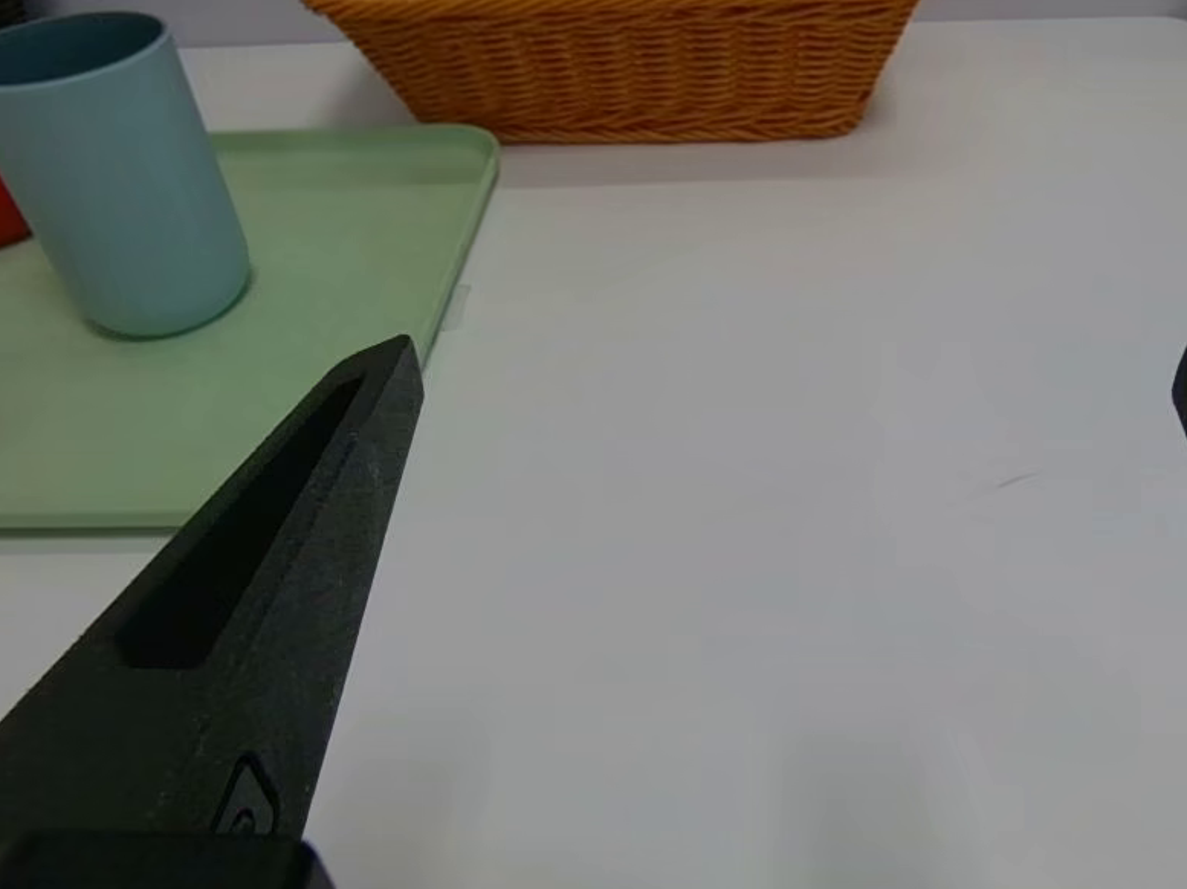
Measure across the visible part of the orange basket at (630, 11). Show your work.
Actual size ≈ 25.6 cm
Edge pixels: (336, 25), (918, 0)
Size in the image = √((918 - 336)² + (25 - 0)²) = 583 px
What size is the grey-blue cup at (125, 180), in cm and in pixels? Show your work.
Actual size ≈ 12.1 cm
Edge pixels: (38, 21), (203, 323)
Size in the image = √((203 - 38)² + (323 - 21)²) = 344 px
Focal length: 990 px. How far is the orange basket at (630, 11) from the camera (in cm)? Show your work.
Distance from the camera = focal length × actual size / size in the image = 990 × 25.6 / 583 = 43.5 cm
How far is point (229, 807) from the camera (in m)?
0.072
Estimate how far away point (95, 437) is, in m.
0.341
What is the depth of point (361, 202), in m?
0.461
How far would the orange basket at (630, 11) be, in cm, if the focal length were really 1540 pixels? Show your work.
Distance from the camera = focal length × actual size / size in the image = 1540 × 25.6 / 583 = 67.6 cm
